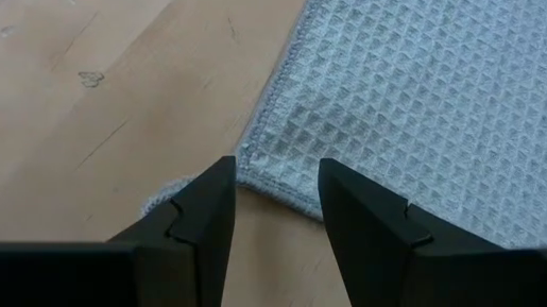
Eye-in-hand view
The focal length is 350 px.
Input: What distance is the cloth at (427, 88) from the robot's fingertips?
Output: 9.1 cm
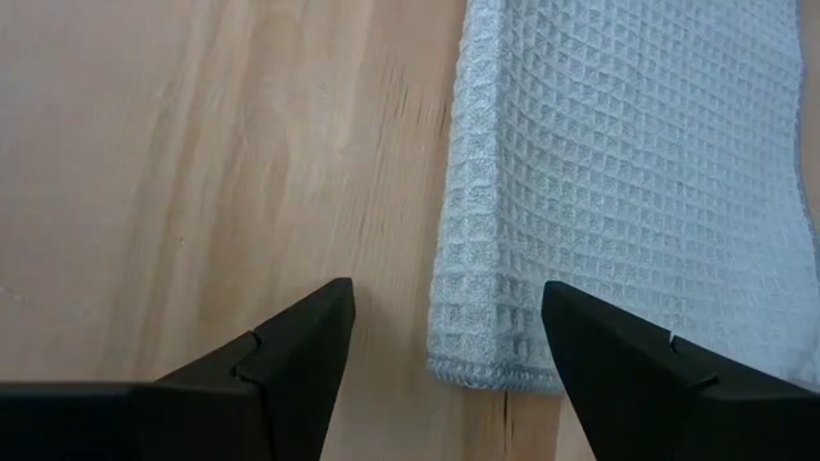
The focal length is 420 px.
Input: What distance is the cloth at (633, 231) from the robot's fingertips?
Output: 7.1 cm
